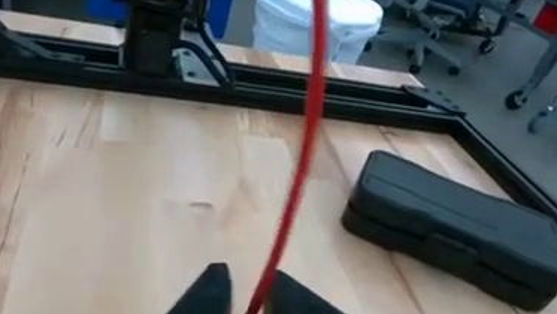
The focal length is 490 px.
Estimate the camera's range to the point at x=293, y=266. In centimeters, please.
34

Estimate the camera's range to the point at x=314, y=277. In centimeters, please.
33

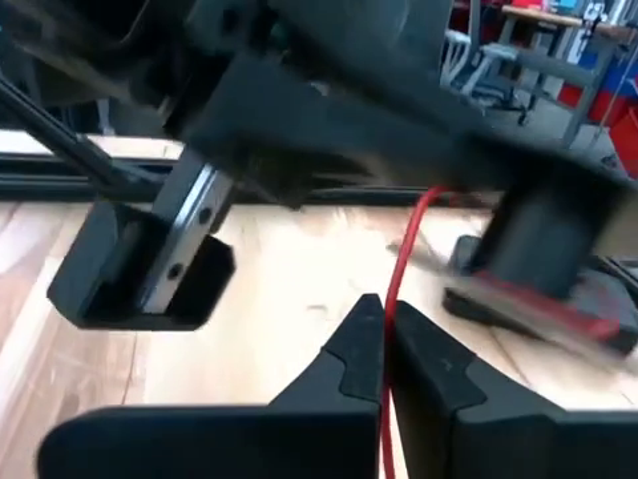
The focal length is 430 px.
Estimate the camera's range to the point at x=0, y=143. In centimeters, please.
52

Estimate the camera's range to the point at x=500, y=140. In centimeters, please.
10

